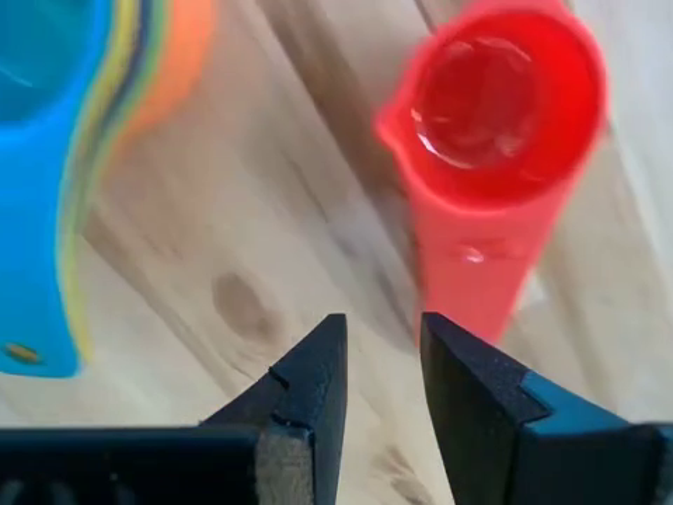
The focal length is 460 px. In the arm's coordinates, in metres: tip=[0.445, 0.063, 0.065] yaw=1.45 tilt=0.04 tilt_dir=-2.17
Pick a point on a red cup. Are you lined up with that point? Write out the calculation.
Red cup: pixel (492, 104)
Going straight down, the gripper lands at: (380, 242)
Gap right in the picture: about 0.034 m
Gap up in the picture: about 0.050 m
Picture right, in the arm's axes = (cos(yaw), sin(yaw)) = (cos(1.45), sin(1.45)) = (0.121, 0.993)
Picture up, in the arm's axes = (-sin(yaw), cos(yaw)) = (-0.993, 0.121)
Move = gap right * picture right + gap up * picture up = 0.034 * (0.121, 0.993) + 0.050 * (-0.993, 0.121) = (-0.046, 0.040) m
New position = tip + move = (0.445, 0.063) + (-0.046, 0.040) = (0.399, 0.103) m
Distance to move = sqrt((-0.046)^2 + 0.040^2) = 0.061 m
Lined up (within 0.02 m)? 0.061 >= 0.02, so no
